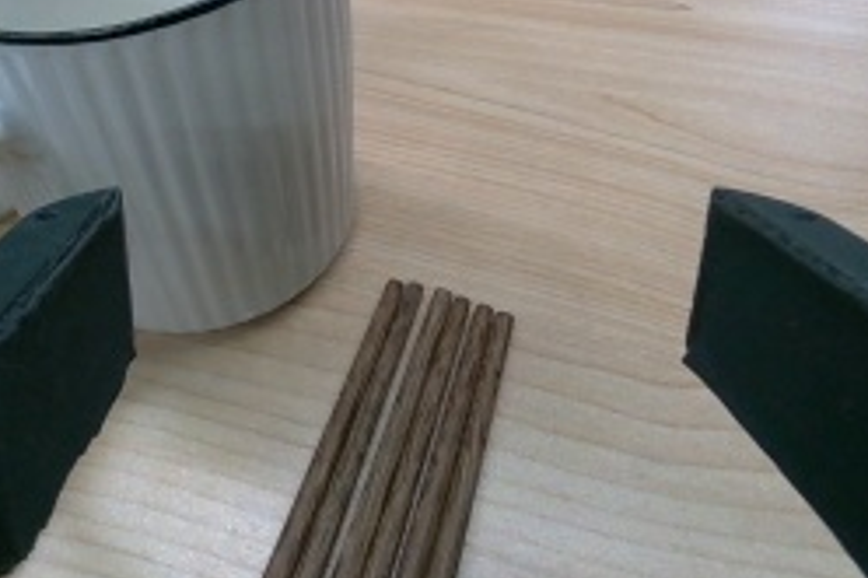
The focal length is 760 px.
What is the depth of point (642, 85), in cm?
24.7
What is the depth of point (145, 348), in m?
0.190
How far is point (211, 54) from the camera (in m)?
0.127
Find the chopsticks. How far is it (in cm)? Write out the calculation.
Location: (393, 460)
Endpoints: (323, 435), (475, 491)
Span in the image = √((475 - 323)² + (491 - 435)²) = 162 px
Real span ≈ 3.4 cm
Depth = focal length · real span / span in the image = 760 · 3.4 / 162 = 16.0 cm
